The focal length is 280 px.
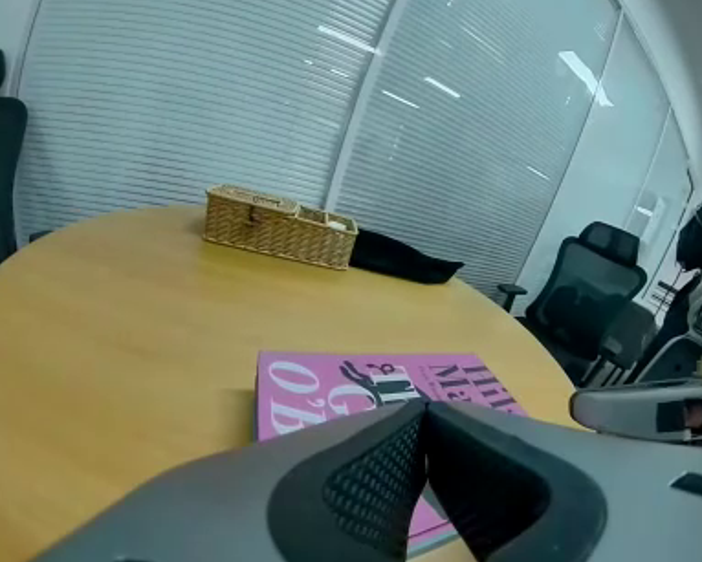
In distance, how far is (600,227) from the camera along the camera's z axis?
3.525ft

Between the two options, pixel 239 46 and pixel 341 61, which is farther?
pixel 341 61

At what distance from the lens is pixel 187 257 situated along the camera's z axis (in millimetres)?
458

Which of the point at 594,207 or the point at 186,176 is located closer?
the point at 186,176

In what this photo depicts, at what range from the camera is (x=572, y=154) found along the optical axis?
1005 millimetres

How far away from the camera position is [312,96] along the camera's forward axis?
28.22 inches

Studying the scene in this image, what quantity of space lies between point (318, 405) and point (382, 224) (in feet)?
2.741

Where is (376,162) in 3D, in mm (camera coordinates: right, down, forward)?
(73, -387, 855)

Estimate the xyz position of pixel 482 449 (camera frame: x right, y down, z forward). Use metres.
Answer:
(0.037, 0.052, 0.069)

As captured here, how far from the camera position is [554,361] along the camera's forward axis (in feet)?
1.455

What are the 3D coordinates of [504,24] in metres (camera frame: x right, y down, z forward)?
(0.502, -0.948, 0.669)

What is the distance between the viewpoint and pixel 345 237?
556mm

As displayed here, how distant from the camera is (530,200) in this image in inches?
42.52

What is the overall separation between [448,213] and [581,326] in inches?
38.05

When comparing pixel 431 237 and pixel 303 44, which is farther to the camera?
pixel 431 237

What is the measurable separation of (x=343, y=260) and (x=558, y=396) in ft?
1.543

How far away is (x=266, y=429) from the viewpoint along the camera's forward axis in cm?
16.9

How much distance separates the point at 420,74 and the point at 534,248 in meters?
1.031

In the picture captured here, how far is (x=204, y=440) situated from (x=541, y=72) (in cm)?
143.5

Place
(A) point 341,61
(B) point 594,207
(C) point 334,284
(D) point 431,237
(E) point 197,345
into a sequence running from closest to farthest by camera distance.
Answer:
(E) point 197,345 < (C) point 334,284 < (A) point 341,61 < (D) point 431,237 < (B) point 594,207

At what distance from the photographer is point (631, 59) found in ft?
2.514

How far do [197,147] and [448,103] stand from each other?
79.4cm

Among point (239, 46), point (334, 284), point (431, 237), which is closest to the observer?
point (334, 284)
